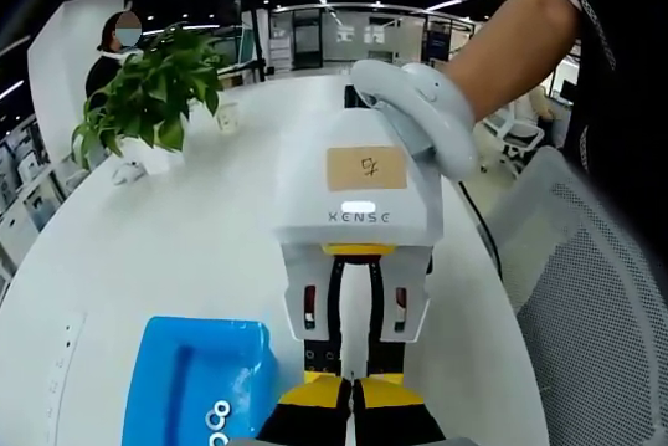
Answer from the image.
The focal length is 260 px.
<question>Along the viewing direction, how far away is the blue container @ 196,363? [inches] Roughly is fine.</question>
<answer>8 in from the camera.</answer>
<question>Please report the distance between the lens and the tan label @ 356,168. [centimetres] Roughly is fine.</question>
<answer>About 8 cm.</answer>
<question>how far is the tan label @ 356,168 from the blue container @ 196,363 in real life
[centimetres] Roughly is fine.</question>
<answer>Estimated: 24 cm.</answer>
